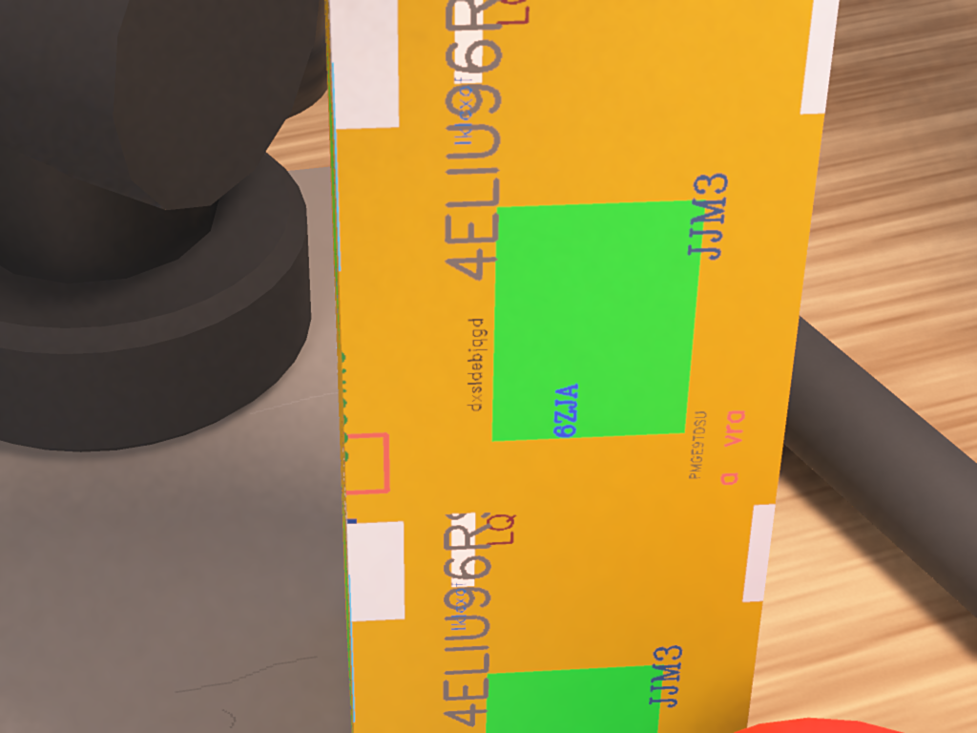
### Does the surface at (307, 257) appear closer to the camera than the surface at (545, 490) in this picture? (Y/N)
N

### I want to know how far the surface at (375, 139) is from the camera. Measure in centimeters. Roughly is fine. Reply in plain English.
Roughly 31 cm from the viewpoint.

### Is it more than 30 cm from the camera to the surface at (849, 652)? (Y/N)
Y

### camera to the surface at (457, 662) distance pls
Measure in centimeters. Roughly is fine. Reply in plain English.
Looks like 37 cm.

### Is the camera closer to the surface at (467, 647) than to the surface at (41, 594)? (Y/N)
Y

### What is the direct line distance between the surface at (375, 139) and the surface at (849, 652)? Measure in centimeters. Roughly is fine. Reply in plain English.
roughly 19 cm

